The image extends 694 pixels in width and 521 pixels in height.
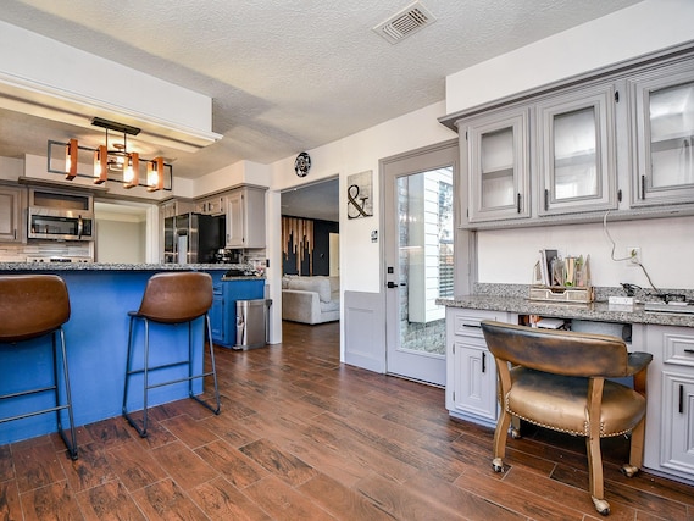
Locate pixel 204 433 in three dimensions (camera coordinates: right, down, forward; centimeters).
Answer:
(-93, 112, 224)

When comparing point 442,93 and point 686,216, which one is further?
point 442,93

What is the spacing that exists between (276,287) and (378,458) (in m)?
3.35

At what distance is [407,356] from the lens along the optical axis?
3.41 m

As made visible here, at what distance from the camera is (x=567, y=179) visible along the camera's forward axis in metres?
2.35

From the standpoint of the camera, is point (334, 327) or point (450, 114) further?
point (334, 327)

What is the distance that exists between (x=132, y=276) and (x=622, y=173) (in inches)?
129

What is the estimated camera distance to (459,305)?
8.04 ft

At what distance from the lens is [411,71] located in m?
2.74

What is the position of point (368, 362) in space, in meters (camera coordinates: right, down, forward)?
(0.22, 1.07, 3.70)

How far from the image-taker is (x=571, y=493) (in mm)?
1720

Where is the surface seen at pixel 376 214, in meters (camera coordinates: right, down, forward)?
(0.29, -0.48, 3.69)

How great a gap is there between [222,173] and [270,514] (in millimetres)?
4769

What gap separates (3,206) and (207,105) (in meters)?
3.51

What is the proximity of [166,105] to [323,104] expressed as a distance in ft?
4.42

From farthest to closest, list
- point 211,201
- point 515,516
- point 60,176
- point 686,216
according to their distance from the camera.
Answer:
point 211,201, point 60,176, point 686,216, point 515,516

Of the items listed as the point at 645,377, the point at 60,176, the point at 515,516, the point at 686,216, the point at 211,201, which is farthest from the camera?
the point at 211,201

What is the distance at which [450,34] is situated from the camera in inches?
91.7

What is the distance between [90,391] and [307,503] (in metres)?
1.78

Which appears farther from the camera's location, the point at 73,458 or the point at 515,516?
the point at 73,458

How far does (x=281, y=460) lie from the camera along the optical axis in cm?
195

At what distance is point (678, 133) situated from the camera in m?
2.03

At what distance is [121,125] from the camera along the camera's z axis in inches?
112
